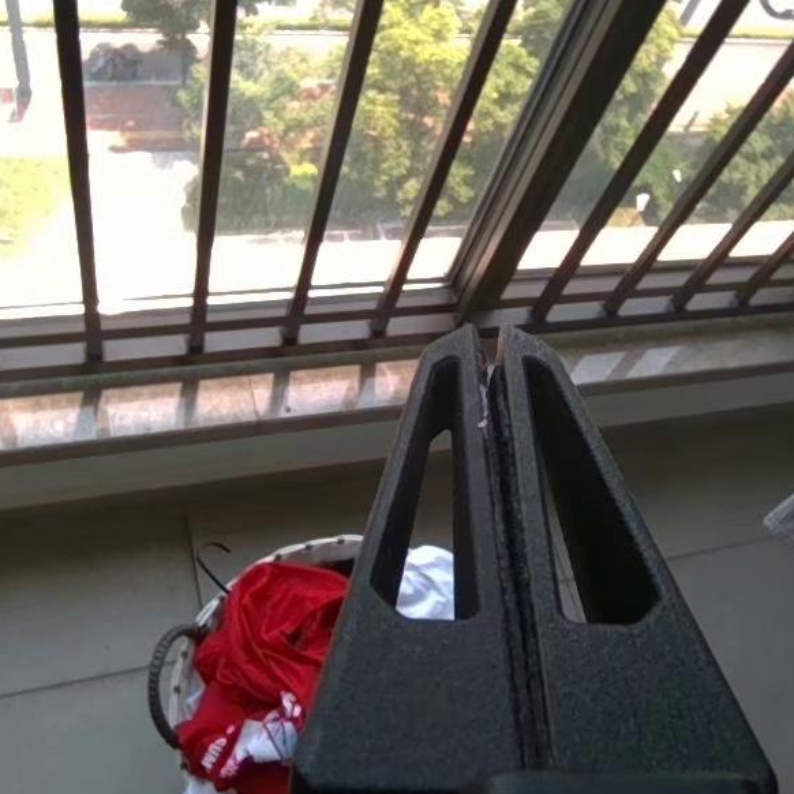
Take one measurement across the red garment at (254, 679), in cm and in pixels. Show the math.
Actual size ≈ 25.9 cm
Opposite edges: (223, 788), (287, 564)
Apparent size = sqrt((287 - 223)^2 + (788 - 564)^2) = 233 px
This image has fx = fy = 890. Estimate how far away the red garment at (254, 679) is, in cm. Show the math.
Depth = focal length * actual size / apparent size = 890 * 25.9 / 233 = 98.9 cm
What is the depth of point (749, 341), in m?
1.549
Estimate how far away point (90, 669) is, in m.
1.323
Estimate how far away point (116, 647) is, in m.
1.346
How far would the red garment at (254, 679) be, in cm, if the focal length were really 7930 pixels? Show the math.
Depth = focal length * actual size / apparent size = 7930 * 25.9 / 233 = 881.5 cm
